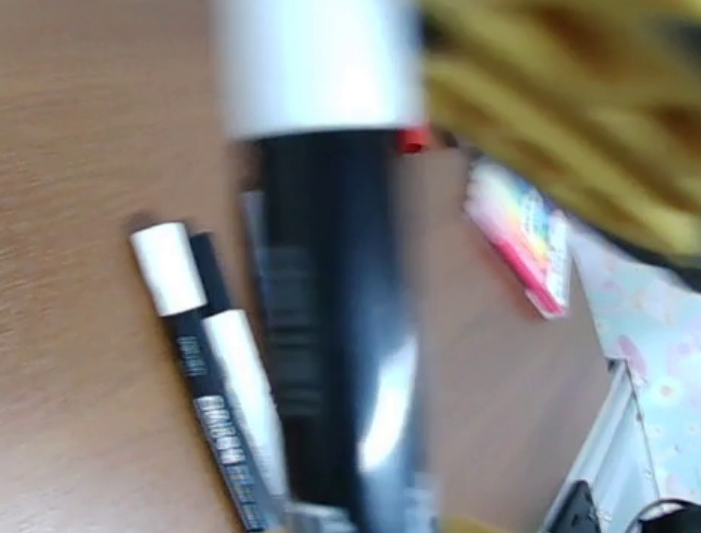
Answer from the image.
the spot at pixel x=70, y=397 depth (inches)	7.5
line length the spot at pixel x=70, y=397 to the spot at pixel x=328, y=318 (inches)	6.7
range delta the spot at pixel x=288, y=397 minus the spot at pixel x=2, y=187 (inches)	-5.2
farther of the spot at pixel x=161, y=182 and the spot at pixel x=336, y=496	spot at pixel x=161, y=182
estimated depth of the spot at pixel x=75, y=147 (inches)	8.3
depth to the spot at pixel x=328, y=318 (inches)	2.0
